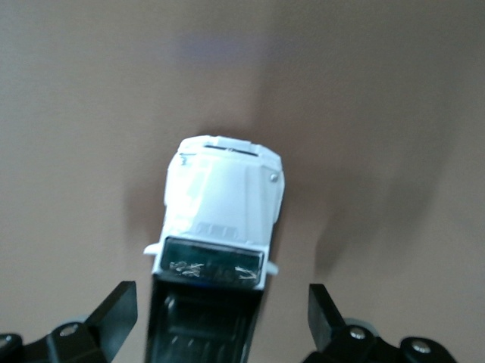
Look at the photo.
Where along the depth axis is the jeep at (222, 204), counting from the camera? (in centimetres) Round it. Don't use digits.
twelve centimetres
